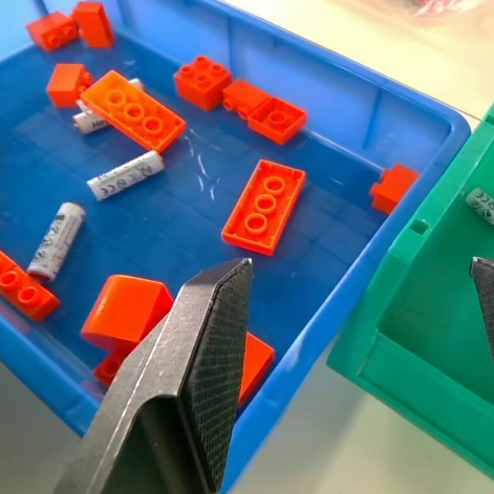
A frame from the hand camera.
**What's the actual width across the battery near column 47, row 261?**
1.4 cm

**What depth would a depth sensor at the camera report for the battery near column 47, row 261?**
21.4 cm

